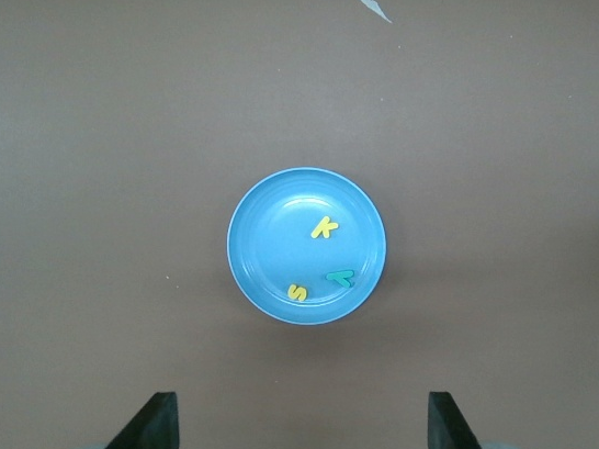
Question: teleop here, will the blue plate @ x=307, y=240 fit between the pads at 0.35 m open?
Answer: yes

